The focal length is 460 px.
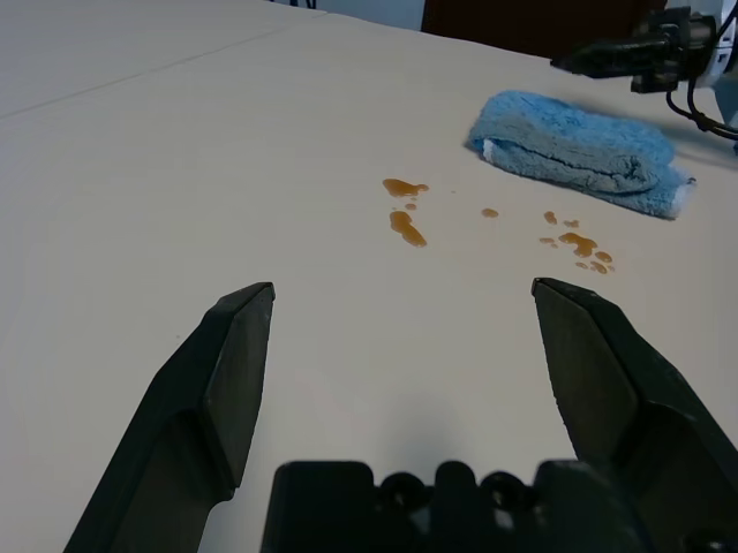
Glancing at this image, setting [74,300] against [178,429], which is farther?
[74,300]

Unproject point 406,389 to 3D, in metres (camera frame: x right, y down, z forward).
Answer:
(0.017, 0.051, 0.205)

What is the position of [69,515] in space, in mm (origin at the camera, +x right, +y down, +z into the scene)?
(-99, 79, 149)

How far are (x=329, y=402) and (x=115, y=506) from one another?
0.449 feet

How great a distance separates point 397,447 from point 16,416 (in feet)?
0.48

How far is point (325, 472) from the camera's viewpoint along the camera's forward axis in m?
0.06

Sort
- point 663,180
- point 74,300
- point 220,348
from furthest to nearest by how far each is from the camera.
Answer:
point 663,180, point 74,300, point 220,348

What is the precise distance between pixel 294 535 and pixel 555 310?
8.4 cm

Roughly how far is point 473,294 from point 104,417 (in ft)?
0.62

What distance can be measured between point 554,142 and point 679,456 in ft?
1.16

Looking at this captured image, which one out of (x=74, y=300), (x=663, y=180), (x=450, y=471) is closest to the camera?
(x=450, y=471)

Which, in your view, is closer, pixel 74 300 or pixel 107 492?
pixel 107 492

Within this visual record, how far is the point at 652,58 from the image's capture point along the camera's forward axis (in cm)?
44.0

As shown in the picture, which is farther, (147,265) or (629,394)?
(147,265)

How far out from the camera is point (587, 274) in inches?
11.30

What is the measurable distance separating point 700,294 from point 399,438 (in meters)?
0.23

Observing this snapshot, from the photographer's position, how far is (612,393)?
8.5 cm

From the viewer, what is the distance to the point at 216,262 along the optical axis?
0.838 ft

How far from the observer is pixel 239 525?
154mm

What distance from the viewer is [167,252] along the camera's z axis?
0.26 metres

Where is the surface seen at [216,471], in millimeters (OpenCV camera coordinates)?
(-29, 37, 86)

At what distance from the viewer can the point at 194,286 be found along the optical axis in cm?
23.9

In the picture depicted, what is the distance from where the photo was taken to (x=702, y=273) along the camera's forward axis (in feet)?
0.98
